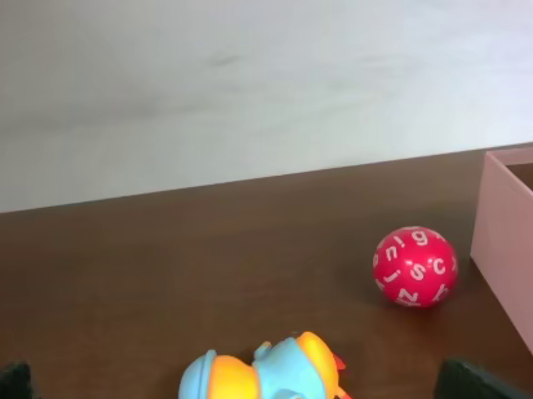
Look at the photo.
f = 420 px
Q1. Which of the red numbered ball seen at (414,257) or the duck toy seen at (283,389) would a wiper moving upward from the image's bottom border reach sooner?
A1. the duck toy

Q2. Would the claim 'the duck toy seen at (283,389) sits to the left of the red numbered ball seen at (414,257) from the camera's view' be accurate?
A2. yes

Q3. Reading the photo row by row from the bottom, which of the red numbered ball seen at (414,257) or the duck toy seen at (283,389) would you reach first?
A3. the duck toy

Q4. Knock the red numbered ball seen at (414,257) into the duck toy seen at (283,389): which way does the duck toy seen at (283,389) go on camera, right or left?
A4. left

